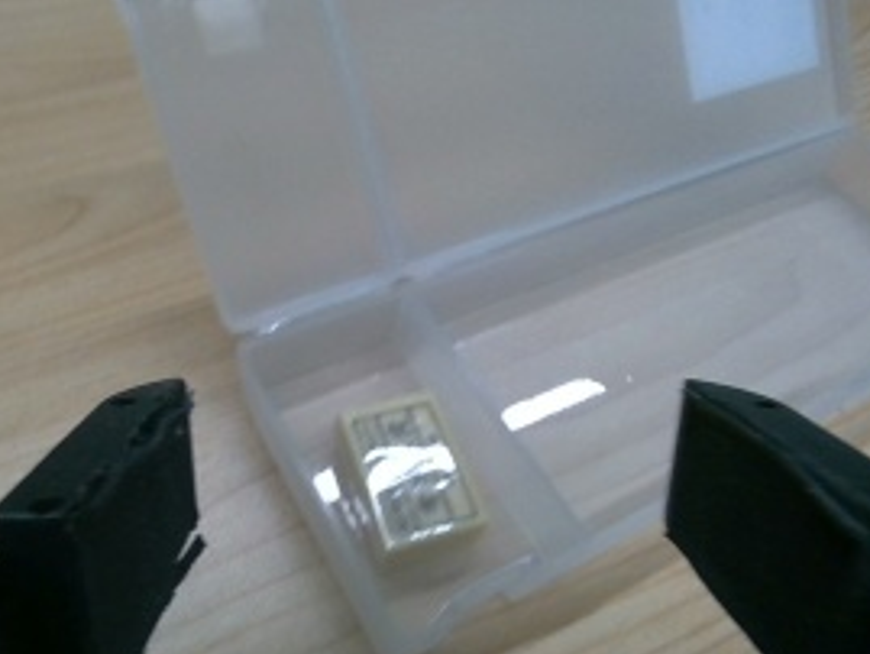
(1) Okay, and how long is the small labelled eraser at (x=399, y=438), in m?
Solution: I make the small labelled eraser at (x=399, y=438) about 0.033m.
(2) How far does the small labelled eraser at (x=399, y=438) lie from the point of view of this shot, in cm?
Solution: The small labelled eraser at (x=399, y=438) sits about 15.4cm away.
